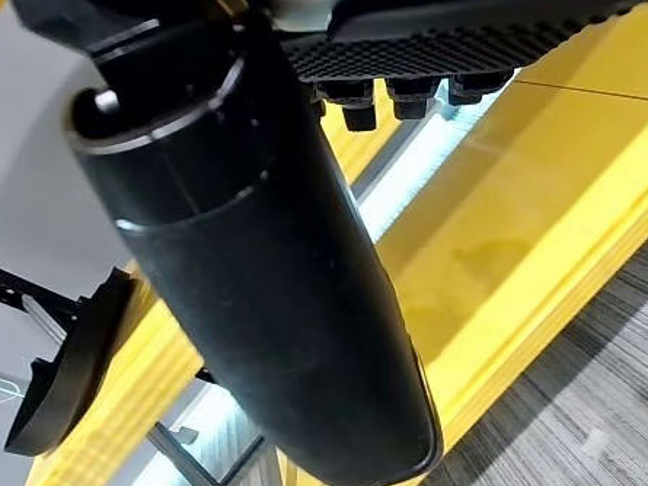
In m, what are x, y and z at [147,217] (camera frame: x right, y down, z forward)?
(-0.024, -0.004, 0.064)

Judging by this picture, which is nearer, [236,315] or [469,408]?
[236,315]

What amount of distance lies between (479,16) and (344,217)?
3.5 cm

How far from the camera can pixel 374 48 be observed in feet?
0.227

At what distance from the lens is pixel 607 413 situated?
0.622m

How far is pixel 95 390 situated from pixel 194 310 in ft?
1.781

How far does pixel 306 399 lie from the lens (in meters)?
0.084

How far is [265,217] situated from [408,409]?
55 mm

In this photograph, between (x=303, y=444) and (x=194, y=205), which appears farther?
(x=303, y=444)

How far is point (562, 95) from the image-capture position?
2.333 feet

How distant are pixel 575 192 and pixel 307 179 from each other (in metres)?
0.638

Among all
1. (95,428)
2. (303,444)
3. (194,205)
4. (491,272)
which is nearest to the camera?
(194,205)

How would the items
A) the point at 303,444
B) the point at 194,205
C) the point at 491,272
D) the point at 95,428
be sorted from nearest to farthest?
1. the point at 194,205
2. the point at 303,444
3. the point at 95,428
4. the point at 491,272

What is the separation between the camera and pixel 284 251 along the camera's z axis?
0.068 m

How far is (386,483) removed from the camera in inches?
4.01

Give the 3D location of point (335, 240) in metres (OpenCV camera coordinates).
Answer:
(0.002, -0.001, 0.072)

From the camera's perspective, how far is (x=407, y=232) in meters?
0.857

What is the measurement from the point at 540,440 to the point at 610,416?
115 millimetres

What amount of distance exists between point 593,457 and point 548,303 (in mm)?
270

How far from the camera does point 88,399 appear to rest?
533 millimetres

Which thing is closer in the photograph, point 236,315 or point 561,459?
point 236,315

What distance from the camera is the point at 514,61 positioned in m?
0.071

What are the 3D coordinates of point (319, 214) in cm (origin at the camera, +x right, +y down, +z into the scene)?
(-0.1, -0.5, 6.9)
